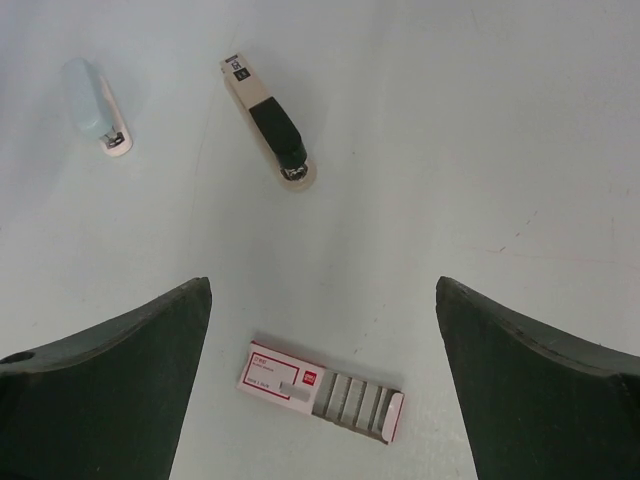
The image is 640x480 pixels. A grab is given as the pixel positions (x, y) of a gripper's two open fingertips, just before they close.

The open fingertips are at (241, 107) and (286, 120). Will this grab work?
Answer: No

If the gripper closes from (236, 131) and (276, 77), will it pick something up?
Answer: Yes

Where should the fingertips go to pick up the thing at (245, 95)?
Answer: [[241, 126], [285, 101]]

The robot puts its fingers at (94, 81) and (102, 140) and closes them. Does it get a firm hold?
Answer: No

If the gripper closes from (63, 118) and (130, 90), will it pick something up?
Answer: Yes

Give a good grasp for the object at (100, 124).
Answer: [[70, 135], [125, 85]]

